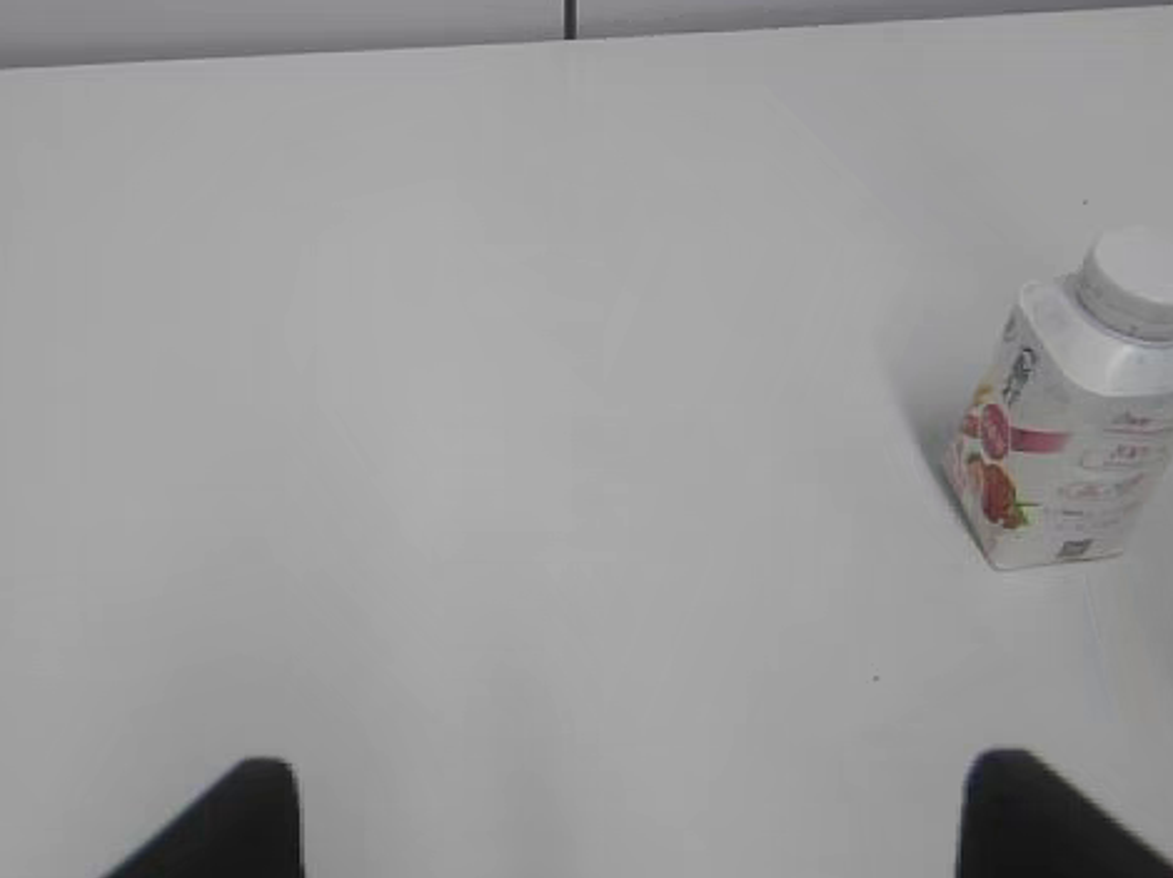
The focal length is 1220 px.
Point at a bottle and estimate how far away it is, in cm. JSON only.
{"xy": [1079, 432], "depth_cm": 27.5}
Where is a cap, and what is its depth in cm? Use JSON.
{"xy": [1146, 283], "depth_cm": 26.4}
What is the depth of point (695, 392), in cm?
35.6
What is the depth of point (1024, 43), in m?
0.504
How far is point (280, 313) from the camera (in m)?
0.379
